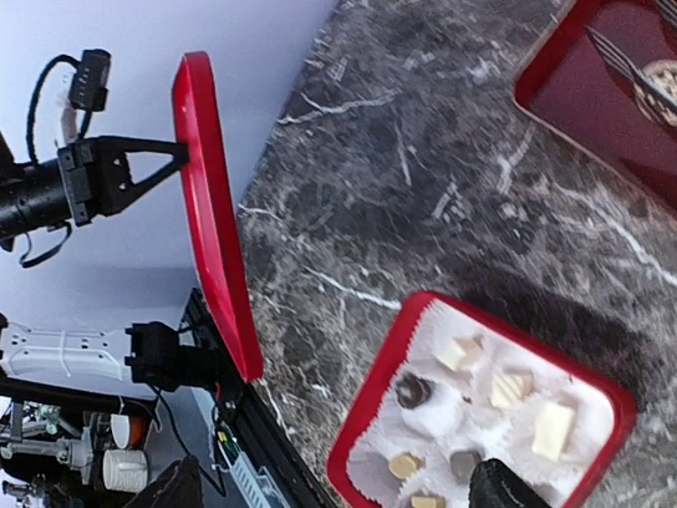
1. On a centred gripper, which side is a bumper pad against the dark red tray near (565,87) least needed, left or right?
left
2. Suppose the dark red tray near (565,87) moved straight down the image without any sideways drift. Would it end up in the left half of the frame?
no
